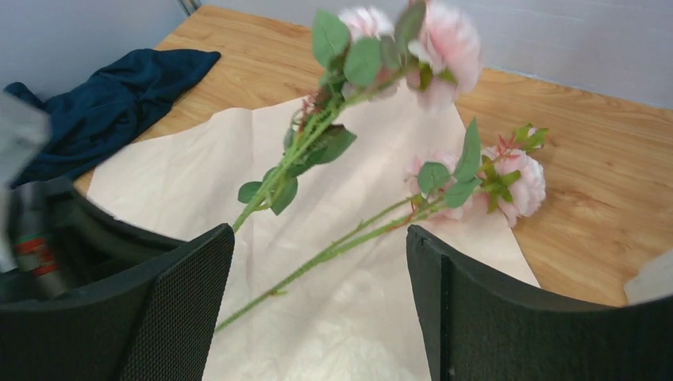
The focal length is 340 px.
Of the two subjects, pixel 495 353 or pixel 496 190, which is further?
pixel 496 190

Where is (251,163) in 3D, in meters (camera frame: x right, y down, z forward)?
(-0.109, -0.033, 0.457)

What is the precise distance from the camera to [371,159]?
41.8cm

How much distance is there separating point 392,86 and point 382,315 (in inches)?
8.15

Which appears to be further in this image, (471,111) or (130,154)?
(130,154)

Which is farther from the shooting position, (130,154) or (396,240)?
(130,154)

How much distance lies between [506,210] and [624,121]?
0.588 ft

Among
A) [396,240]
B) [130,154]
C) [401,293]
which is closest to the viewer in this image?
[401,293]

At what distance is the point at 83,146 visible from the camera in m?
0.513

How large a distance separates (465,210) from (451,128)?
11.4cm

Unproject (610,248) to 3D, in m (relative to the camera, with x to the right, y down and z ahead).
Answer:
(0.254, 0.055, 0.309)

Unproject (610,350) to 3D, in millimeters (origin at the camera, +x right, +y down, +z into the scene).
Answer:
(37, 22, 45)

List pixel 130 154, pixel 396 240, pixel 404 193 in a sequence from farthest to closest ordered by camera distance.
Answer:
pixel 130 154 > pixel 404 193 > pixel 396 240

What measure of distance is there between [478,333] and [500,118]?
0.390m

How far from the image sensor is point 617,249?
1.010 feet

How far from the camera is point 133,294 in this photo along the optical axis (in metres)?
0.076

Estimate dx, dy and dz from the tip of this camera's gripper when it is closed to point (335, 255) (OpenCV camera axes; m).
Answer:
(0.008, 0.052, 0.214)

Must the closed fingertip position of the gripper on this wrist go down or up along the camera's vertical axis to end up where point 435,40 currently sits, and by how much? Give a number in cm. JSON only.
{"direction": "up", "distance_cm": 12.3}

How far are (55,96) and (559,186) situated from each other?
716mm

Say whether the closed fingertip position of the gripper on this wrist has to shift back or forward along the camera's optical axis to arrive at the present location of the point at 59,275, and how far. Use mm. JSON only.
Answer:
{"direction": "forward", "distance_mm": 23}

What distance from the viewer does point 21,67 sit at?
1.790 feet

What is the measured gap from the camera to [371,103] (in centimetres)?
46.6

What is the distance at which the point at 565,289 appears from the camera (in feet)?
0.985

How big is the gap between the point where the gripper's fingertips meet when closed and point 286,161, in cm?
12.4

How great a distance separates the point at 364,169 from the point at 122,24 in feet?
1.862

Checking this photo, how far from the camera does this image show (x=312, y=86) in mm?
510

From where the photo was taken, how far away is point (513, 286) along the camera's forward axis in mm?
81
